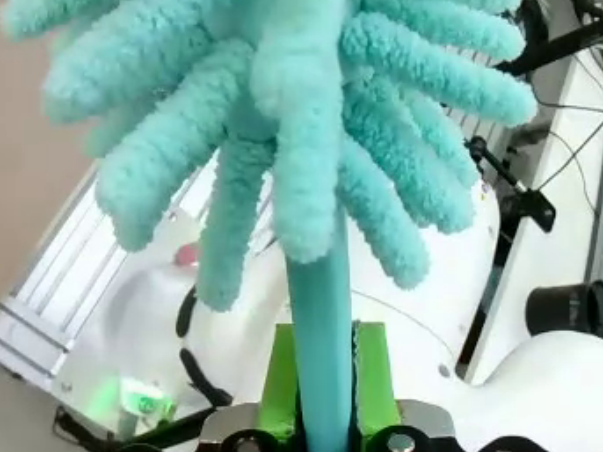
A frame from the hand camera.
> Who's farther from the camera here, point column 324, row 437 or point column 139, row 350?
point column 139, row 350
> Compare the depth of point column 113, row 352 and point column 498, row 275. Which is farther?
point column 498, row 275
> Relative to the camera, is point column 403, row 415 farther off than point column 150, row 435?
no
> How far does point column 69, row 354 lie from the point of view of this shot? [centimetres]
61.1
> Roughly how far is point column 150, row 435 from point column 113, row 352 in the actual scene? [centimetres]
9.2
